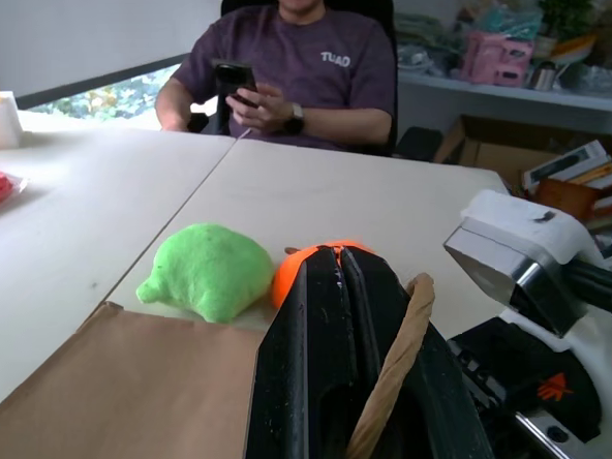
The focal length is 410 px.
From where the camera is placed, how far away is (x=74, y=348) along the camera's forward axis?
0.838 feet

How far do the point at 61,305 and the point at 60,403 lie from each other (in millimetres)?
107

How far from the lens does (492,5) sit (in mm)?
1431

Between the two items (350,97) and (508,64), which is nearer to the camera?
(350,97)

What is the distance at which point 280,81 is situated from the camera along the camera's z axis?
0.983 metres

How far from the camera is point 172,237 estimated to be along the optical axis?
321mm

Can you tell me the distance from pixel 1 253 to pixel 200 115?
2.504 feet

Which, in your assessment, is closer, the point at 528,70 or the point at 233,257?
the point at 233,257

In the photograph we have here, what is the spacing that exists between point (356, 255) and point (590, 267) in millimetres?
85

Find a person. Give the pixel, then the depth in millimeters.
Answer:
[294, 61], 972 millimeters

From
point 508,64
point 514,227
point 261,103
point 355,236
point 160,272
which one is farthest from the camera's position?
point 508,64

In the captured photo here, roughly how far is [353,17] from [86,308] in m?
0.931

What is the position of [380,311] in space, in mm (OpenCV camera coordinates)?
(12, 13, 67)

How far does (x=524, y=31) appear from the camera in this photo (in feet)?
4.247

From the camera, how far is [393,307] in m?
0.069

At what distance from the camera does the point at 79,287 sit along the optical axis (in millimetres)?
320

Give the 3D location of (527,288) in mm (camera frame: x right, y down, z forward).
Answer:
(66, 18, 121)

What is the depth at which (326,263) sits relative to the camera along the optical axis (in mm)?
84
